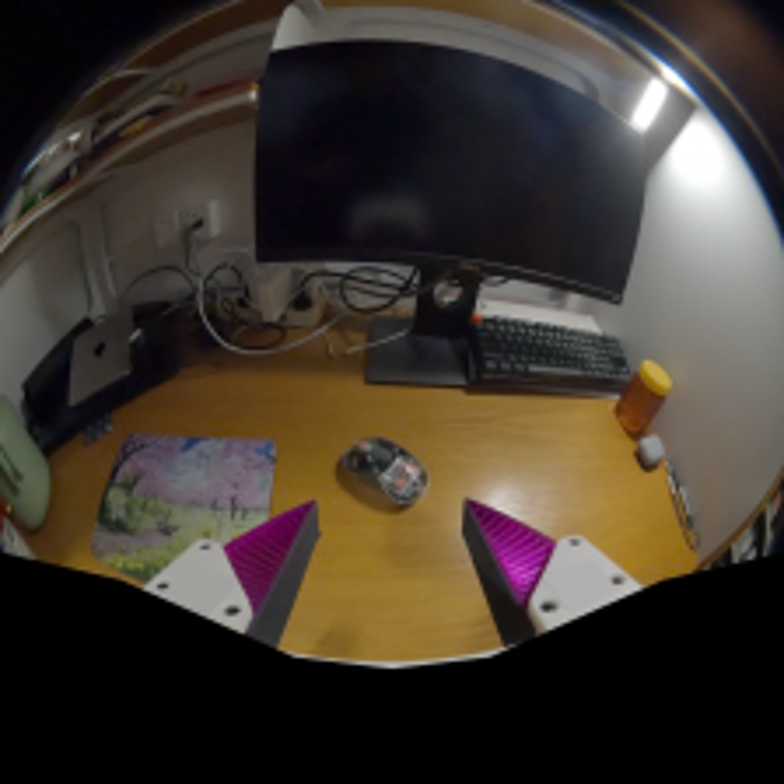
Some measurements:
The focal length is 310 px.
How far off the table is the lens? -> It's 0.308 m up.
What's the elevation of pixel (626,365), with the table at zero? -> It's 0.052 m up.
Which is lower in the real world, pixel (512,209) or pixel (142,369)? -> Pixel (142,369) is lower.
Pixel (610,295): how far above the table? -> Its height is 0.191 m.
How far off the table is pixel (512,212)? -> Its height is 0.270 m.
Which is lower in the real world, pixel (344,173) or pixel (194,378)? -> It's pixel (194,378).
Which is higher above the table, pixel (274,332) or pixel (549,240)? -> Pixel (549,240) is higher.
